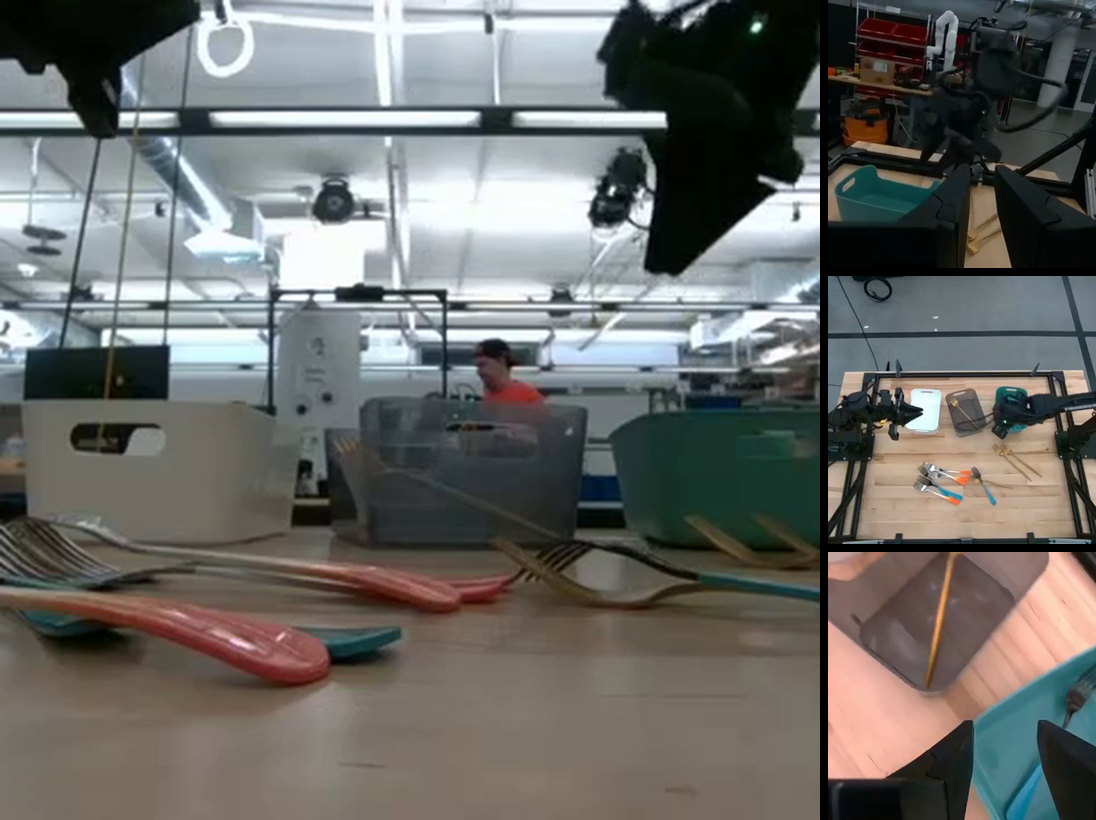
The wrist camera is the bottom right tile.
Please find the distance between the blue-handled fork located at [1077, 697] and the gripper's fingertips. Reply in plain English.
From the end effector fingertips to the blue-handled fork located at [1077, 697] it is 19.5 cm.
